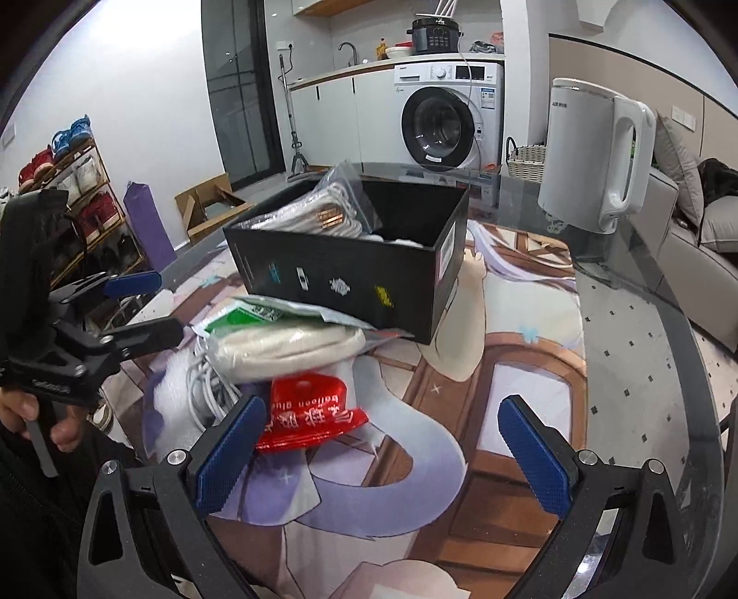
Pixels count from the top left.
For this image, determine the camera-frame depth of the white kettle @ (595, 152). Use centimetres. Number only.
24.8
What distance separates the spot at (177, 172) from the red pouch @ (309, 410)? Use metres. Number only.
1.620
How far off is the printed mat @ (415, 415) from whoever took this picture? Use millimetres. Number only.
155
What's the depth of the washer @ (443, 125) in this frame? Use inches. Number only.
49.4
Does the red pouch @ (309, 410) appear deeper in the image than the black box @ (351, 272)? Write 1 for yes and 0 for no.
0
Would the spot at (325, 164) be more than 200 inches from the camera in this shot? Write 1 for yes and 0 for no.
0
